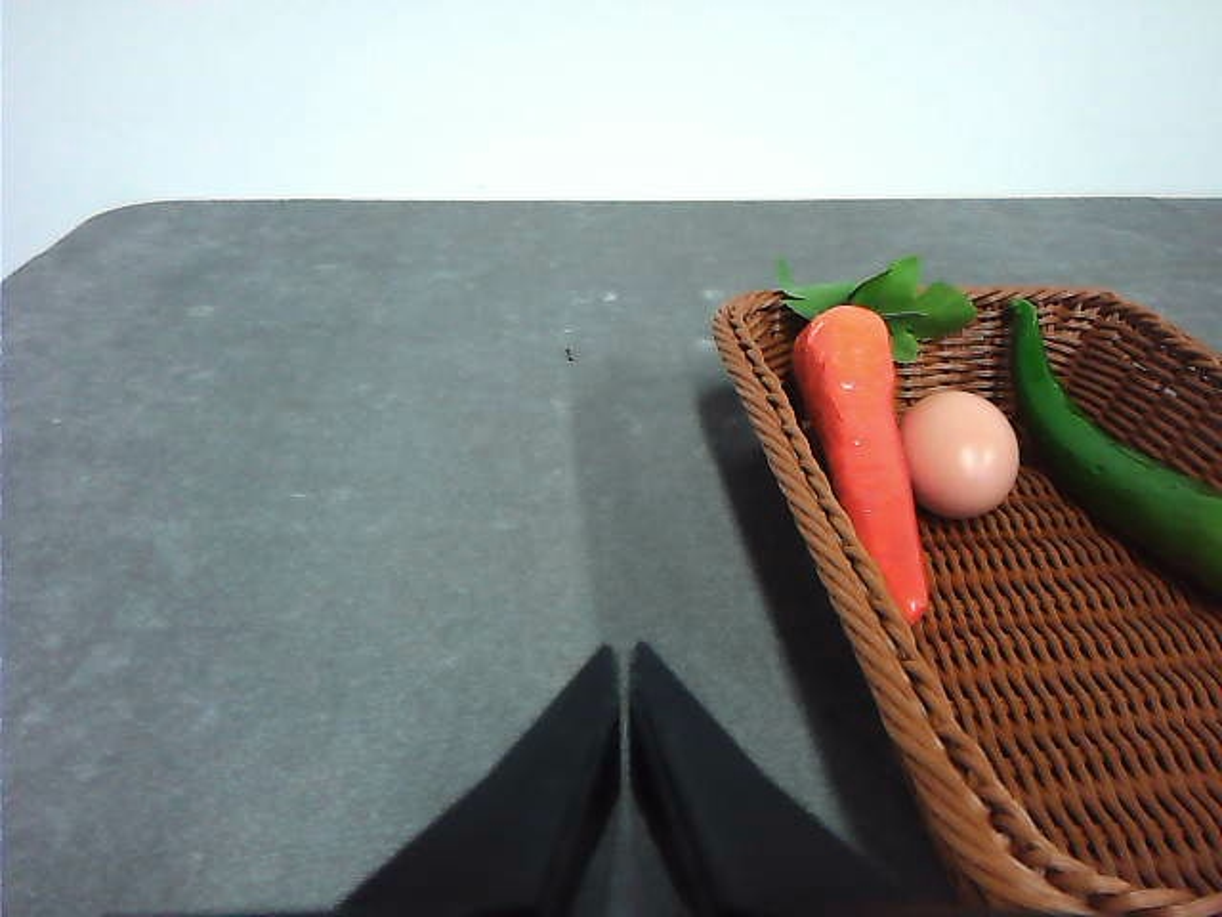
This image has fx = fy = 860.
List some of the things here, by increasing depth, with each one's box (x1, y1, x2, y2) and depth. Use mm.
brown wicker basket: [714, 288, 1222, 917], 256 mm
pink egg: [901, 392, 1020, 518], 315 mm
orange toy carrot: [792, 306, 928, 623], 331 mm

